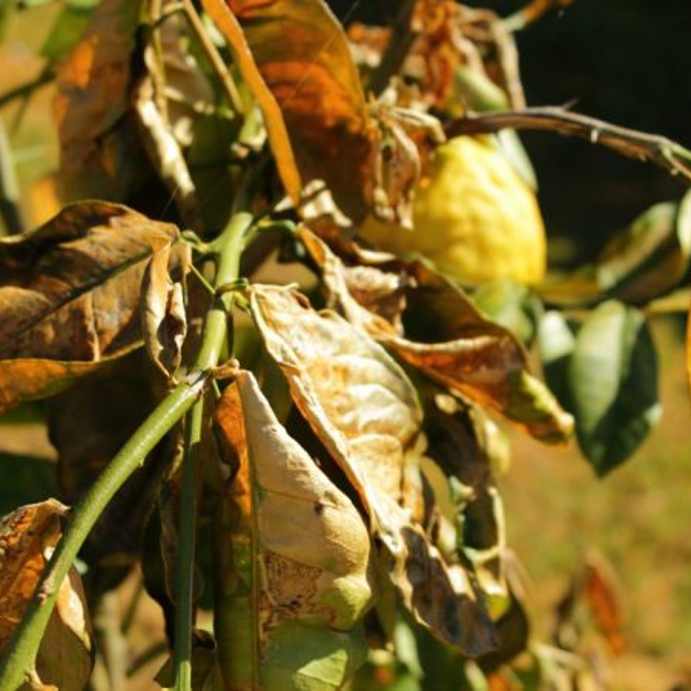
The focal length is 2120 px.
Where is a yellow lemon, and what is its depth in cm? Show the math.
Pixel: (470, 218)
Edge pixels: (369, 218), (544, 237)
Size in pixels = √((544 − 369)² + (237 − 218)²) = 176 px
Actual size ≈ 6.7 cm
Depth = focal length × actual size / size in pixels = 2120 × 6.7 / 176 = 80.7 cm
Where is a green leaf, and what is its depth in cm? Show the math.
Pixel: (613, 384)
Edge pixels: (605, 473), (616, 301)
Size in pixels = √((616 − 605)² + (473 − 301)²) = 172 px
Actual size ≈ 6.2 cm
Depth = focal length × actual size / size in pixels = 2120 × 6.2 / 172 = 76.4 cm
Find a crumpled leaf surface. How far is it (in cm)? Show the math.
Pixel: (372, 452)
Edge pixels: (289, 289), (476, 654)
Size in pixels = √((476 − 289)² + (654 − 289)²) = 410 px
Actual size ≈ 11.8 cm
Depth = focal length × actual size / size in pixels = 2120 × 11.8 / 410 = 61.0 cm
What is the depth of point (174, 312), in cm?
57.5
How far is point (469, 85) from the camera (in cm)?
83.4
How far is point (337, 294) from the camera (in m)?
0.653
